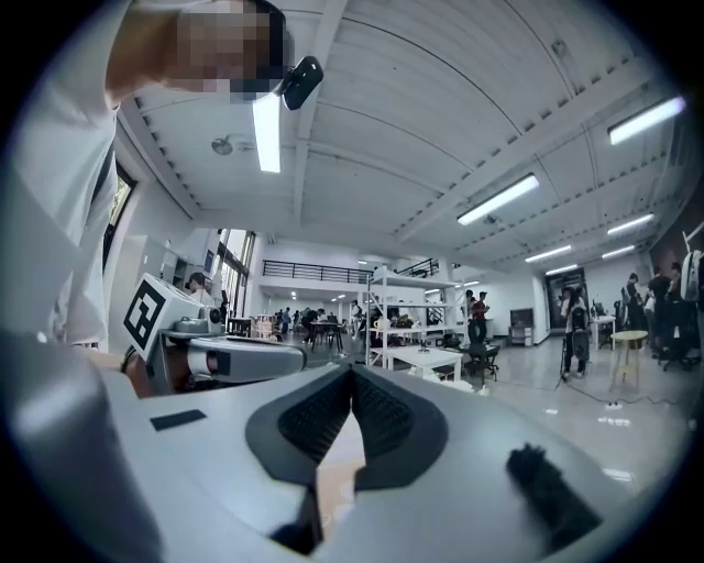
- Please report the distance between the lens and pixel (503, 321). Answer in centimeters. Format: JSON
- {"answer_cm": 452}
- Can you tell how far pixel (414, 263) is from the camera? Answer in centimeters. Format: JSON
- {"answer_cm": 641}
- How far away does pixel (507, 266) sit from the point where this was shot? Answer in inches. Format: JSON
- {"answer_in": 176}
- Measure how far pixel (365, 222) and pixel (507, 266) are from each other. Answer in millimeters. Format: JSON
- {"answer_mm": 5229}
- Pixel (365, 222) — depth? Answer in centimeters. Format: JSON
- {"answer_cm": 304}
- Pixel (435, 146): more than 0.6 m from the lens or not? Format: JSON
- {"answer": true}
